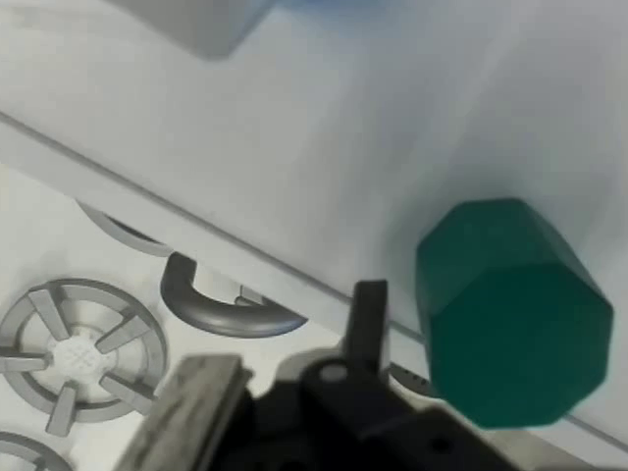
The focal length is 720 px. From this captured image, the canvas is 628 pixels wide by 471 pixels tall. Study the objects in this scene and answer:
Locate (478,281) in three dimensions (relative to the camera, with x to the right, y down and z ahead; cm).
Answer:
(3.1, 0.9, 13.4)

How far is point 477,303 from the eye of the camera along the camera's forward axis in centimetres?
13.6

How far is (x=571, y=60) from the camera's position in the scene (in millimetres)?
158

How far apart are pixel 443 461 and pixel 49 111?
12.4 centimetres

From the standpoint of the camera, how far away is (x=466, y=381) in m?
0.142

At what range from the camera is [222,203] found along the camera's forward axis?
177 mm

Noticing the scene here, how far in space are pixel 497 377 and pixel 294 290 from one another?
0.061m

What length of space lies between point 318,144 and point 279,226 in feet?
0.074

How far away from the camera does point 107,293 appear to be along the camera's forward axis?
1.989 ft

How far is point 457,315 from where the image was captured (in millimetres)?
137

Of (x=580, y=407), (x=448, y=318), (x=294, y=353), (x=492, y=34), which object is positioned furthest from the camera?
(x=294, y=353)

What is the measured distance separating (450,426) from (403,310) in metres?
0.090

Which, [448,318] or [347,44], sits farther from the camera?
[347,44]

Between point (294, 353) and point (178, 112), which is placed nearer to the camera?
point (178, 112)

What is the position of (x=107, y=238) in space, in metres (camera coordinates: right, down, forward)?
(-0.158, 0.003, 0.597)

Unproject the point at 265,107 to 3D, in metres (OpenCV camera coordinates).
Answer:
(-0.011, -0.029, 0.168)

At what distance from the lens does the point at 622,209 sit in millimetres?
169

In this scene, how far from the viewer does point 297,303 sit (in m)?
0.184

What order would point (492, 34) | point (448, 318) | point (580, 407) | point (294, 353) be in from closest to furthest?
1. point (448, 318)
2. point (492, 34)
3. point (580, 407)
4. point (294, 353)

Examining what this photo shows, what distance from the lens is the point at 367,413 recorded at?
0.347 feet

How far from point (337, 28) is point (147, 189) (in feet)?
0.192

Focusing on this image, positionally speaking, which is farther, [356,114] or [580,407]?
[580,407]

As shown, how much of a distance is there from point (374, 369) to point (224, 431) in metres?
0.030
